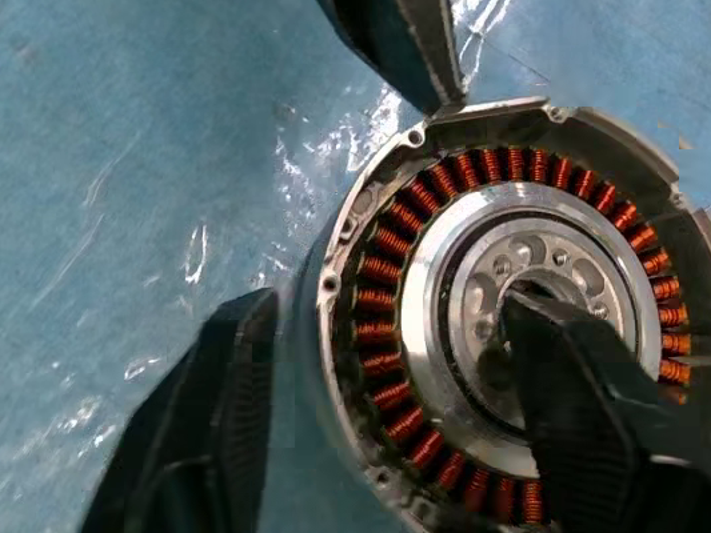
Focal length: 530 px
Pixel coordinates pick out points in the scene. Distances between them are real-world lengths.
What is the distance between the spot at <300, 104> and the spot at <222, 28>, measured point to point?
Around 3 cm
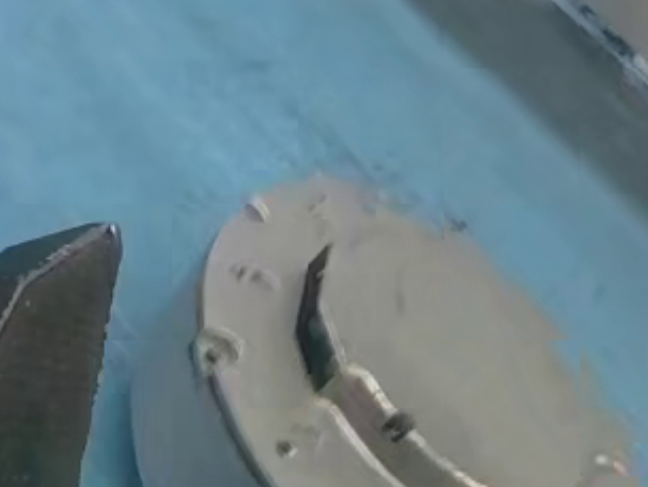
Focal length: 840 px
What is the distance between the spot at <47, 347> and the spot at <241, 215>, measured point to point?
Around 9 cm
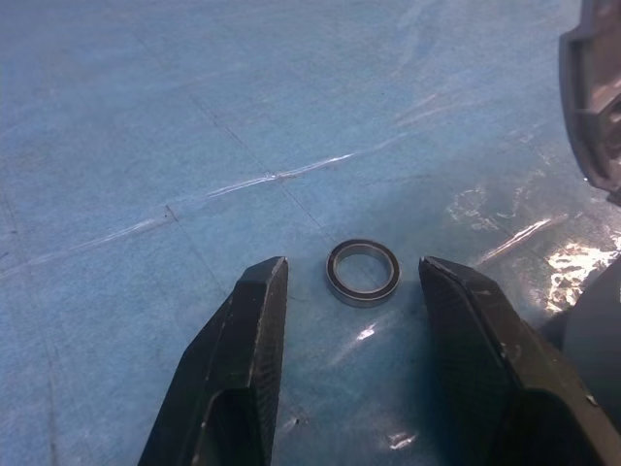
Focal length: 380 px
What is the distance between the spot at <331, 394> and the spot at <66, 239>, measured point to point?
Around 9 cm
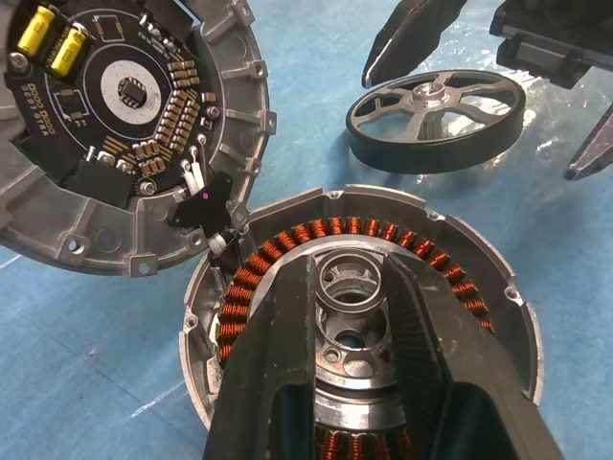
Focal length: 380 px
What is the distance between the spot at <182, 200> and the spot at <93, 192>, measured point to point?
Around 2 cm
